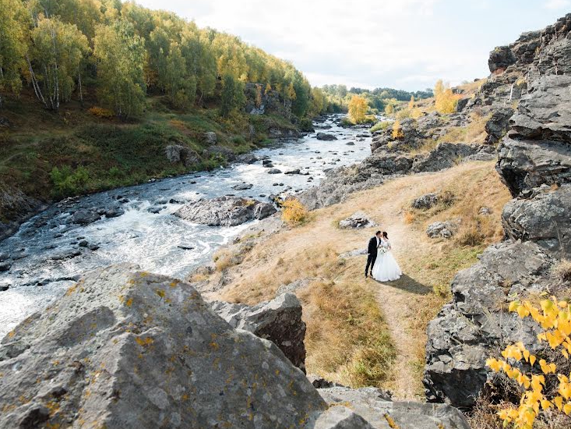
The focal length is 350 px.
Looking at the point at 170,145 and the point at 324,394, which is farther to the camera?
the point at 170,145

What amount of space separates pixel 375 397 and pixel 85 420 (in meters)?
4.10

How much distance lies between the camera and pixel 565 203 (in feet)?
31.7

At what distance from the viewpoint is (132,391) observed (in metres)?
3.34

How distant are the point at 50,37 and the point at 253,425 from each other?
6788cm

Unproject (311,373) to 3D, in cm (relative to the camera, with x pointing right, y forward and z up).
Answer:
(83, 1051, -481)

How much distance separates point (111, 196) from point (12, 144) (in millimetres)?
13963

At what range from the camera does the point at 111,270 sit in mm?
4787

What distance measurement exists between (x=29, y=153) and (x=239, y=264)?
35231mm

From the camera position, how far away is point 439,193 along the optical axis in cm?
2407

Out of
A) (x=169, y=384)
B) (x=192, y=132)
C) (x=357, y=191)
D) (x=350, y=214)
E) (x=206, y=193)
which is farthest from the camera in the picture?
(x=192, y=132)

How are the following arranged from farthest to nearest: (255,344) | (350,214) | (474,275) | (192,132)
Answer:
(192,132), (350,214), (474,275), (255,344)

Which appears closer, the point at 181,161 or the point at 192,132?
the point at 181,161

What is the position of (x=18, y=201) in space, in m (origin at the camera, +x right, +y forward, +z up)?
(-27.10, 37.67, 1.29)

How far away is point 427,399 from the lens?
858 centimetres

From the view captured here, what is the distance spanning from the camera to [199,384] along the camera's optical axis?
3703 millimetres

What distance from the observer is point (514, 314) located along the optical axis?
7898 mm

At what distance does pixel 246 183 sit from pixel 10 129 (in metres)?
30.8

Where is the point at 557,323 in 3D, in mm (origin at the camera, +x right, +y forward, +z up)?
(3010, 3646, -1203)

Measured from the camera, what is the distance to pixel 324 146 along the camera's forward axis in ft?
260

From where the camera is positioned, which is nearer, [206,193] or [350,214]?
[350,214]

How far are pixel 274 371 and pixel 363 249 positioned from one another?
17.9 metres

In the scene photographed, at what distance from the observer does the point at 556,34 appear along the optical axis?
48386mm
